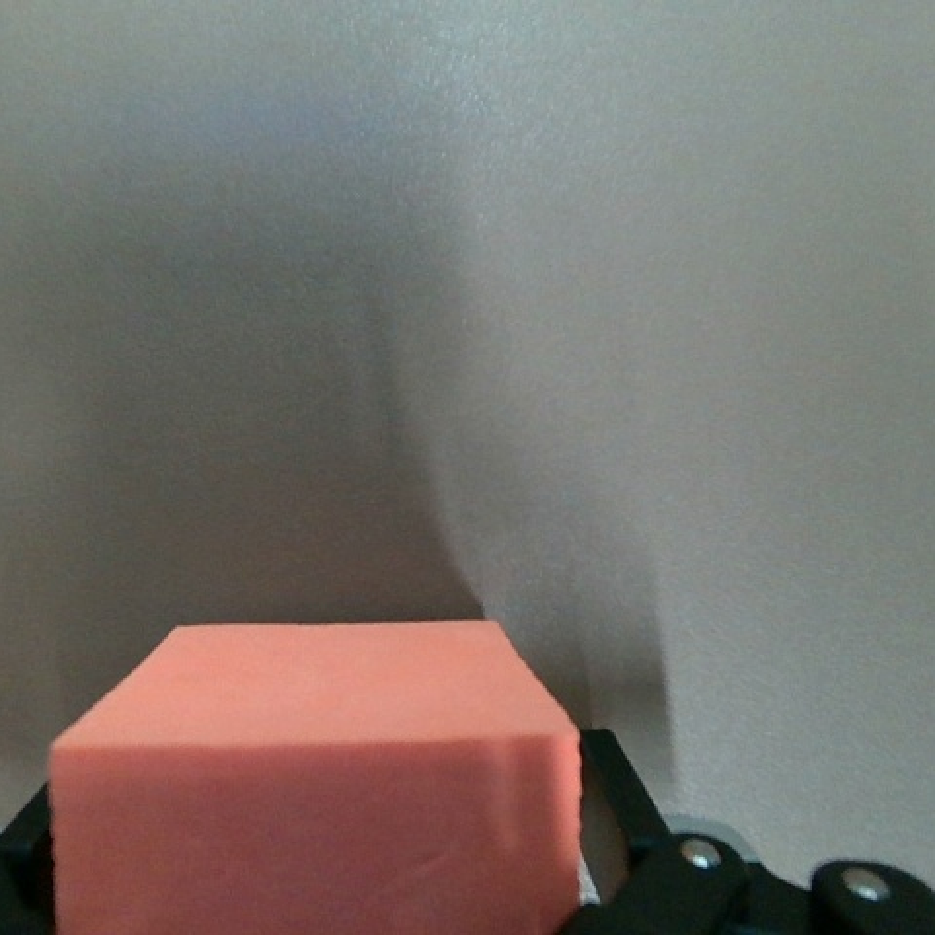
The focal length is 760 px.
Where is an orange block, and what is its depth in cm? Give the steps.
Location: (347, 778)
Edge pixels: (51, 778), (579, 778)
Span in pixels = 579 - 51 = 528 px
True span ≈ 6.2 cm
Depth = focal length * true span / span in pixels = 760 * 6.2 / 528 = 8.9 cm
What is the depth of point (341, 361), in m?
0.16
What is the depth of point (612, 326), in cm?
16.1
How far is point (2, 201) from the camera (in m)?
0.16
